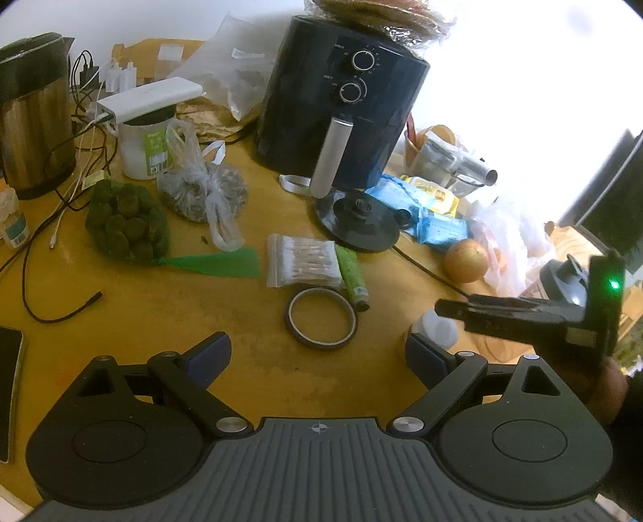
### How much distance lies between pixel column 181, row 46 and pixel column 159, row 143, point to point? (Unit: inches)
Around 18 in, point to point.

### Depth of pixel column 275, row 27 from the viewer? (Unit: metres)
0.53 m, roughly.

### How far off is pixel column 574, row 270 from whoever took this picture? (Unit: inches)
It's 9 in away.

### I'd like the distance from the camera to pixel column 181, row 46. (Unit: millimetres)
536 mm from the camera.

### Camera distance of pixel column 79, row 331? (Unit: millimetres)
Looks like 211 mm.

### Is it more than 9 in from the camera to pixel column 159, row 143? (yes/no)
Yes.

